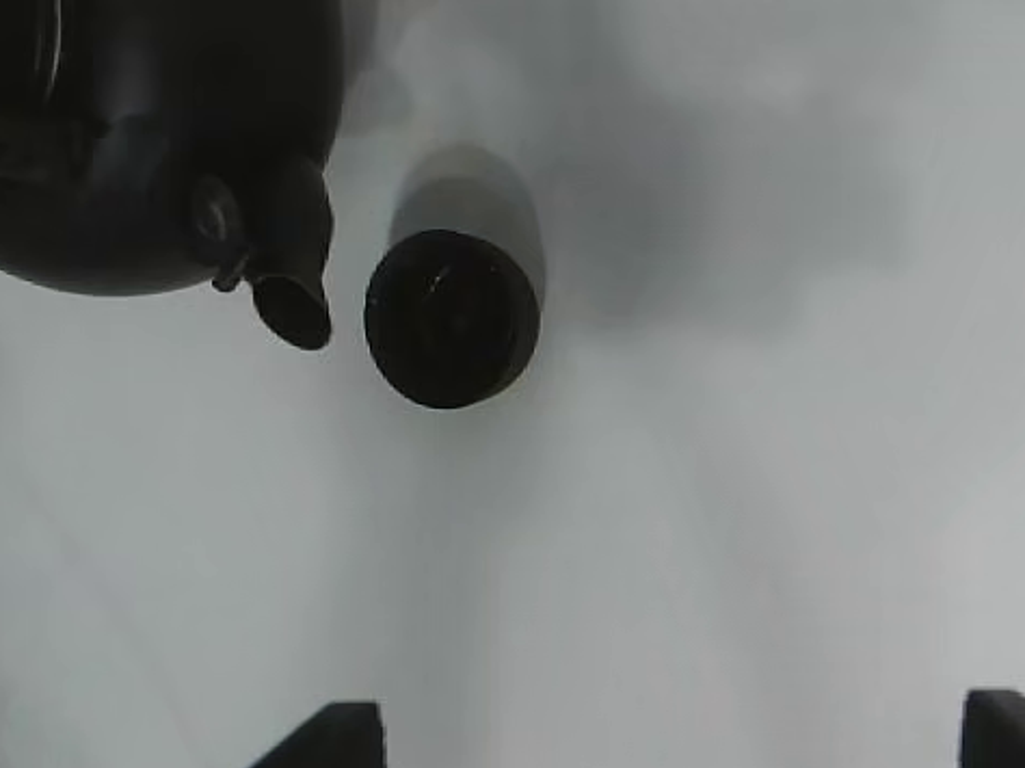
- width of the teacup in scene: 49 millimeters
